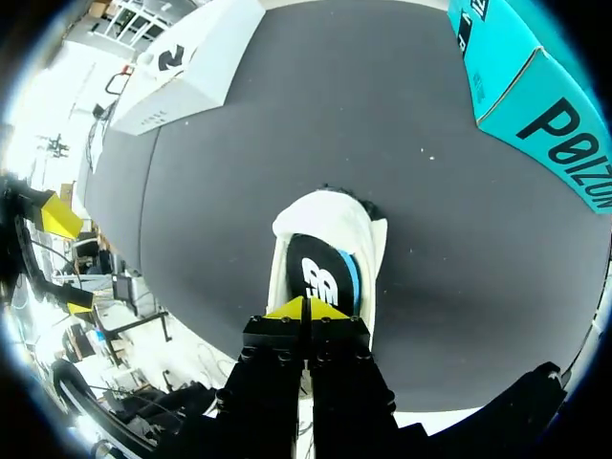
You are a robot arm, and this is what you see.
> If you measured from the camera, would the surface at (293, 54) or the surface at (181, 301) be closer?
the surface at (293, 54)
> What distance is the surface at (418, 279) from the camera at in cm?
around 18.8 cm
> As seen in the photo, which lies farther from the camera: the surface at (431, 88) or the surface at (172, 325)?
the surface at (172, 325)
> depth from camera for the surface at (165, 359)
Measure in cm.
around 163.3 cm
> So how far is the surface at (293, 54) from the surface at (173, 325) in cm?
around 212.5 cm
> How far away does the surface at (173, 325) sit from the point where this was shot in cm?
around 144.1 cm
